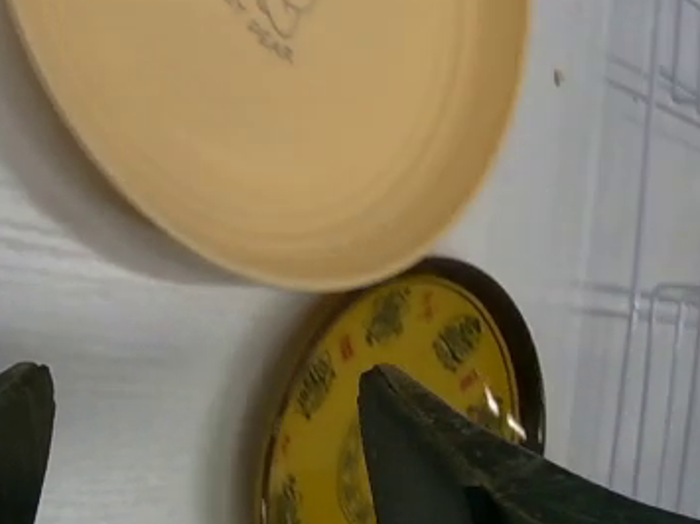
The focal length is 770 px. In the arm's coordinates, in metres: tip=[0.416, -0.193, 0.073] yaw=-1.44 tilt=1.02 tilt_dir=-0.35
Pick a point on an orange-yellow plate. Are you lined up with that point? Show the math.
Orange-yellow plate: pixel (251, 10)
Spot straight below the gripper: (62, 352)
Gap right in the image ≈ 0.060 m
Gap up in the image ≈ 0.099 m
Image right, in the arm's axes = (cos(yaw), sin(yaw)) = (cos(-1.44), sin(-1.44)) = (0.130, -0.991)
Image up, in the arm's axes = (-sin(yaw), cos(yaw)) = (0.991, 0.130)
Move = gap right × image right + gap up × image up = 0.060 × (0.130, -0.991) + 0.099 × (0.991, 0.130) = (0.106, -0.047) m
Goal = tip + move = (0.416, -0.193) + (0.106, -0.047) = (0.522, -0.240) m
Length of the move = √(0.106² + (-0.047)²) = 0.116 m
Lined up (within 0.02 m)? 0.116 ≥ 0.02, so no
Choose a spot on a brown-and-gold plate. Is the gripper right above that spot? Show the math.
Brown-and-gold plate: pixel (326, 473)
Spot straight below the gripper: (62, 352)
Gap right in the image ≈ 0.095 m
Gap up in the image ≈ -0.048 m
Image right, in the arm's axes = (cos(yaw), sin(yaw)) = (cos(-1.44), sin(-1.44)) = (0.130, -0.991)
Image up, in the arm's axes = (-sin(yaw), cos(yaw)) = (0.991, 0.130)
Move = gap right × image right + gap up × image up = 0.095 × (0.130, -0.991) + (-0.048) × (0.991, 0.130) = (-0.035, -0.100) m
Goal = tip + move = (0.416, -0.193) + (-0.035, -0.100) = (0.381, -0.293) m
Length of the move = √((-0.035)² + (-0.100)²) = 0.106 m
Lined up (within 0.02 m)? 0.106 ≥ 0.02, so no
